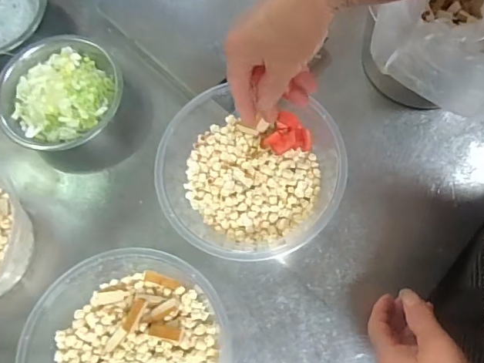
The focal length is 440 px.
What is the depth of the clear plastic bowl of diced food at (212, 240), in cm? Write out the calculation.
Endpoints: (153, 173), (348, 173)
True size ≈ 19.0 cm
Apparent size = 348 − 153 = 195 px
Depth = focal length × true size / apparent size = 440 × 19.0 / 195 = 42.9 cm
